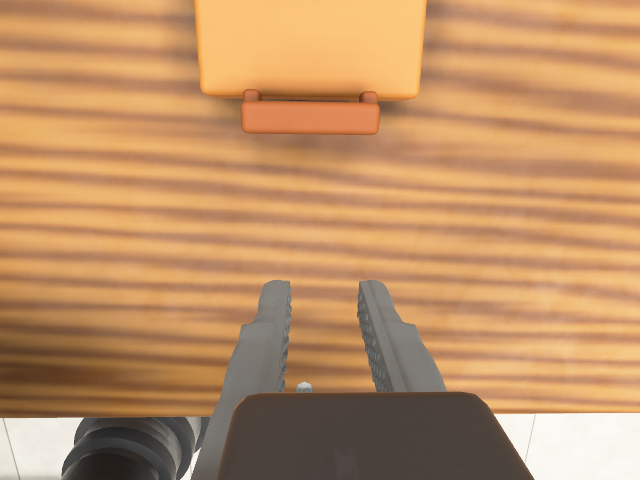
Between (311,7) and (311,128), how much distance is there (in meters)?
0.075

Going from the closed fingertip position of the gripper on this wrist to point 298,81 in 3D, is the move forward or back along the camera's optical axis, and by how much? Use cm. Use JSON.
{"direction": "forward", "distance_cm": 7.5}

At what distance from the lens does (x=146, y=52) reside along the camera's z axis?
0.277 m

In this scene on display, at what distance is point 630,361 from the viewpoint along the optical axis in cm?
36.5

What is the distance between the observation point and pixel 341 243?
323mm

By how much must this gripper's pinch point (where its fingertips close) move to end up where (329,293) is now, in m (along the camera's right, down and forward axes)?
(0.006, 0.021, 0.169)

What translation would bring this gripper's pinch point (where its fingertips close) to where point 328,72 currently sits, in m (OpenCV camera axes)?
(0.003, -0.129, 0.074)

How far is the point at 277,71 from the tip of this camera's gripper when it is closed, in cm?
15.1

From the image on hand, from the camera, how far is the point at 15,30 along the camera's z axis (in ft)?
0.888

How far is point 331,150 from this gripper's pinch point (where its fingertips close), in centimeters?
16.4

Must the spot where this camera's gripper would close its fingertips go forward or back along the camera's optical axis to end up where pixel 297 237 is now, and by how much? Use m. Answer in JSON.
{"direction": "forward", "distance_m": 0.154}

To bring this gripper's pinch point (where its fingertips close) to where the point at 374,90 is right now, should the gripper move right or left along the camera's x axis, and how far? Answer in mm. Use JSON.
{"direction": "right", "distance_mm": 33}

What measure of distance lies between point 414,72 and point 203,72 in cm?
13.1

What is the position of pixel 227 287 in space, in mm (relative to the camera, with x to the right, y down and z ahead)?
(-79, 41, 332)

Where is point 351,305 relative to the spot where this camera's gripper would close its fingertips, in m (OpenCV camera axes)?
(0.026, 0.032, 0.173)

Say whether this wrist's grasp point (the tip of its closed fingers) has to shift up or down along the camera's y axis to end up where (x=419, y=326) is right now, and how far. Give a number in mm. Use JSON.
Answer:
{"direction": "down", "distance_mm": 53}

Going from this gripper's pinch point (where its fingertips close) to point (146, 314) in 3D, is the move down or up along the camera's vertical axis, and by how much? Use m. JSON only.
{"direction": "down", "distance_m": 0.040}

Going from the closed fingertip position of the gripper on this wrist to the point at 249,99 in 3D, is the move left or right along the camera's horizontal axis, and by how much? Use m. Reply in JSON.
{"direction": "left", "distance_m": 0.043}

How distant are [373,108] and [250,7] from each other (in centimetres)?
9.6

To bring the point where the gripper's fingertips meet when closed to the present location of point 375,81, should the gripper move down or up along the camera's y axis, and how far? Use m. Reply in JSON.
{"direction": "up", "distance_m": 0.124}
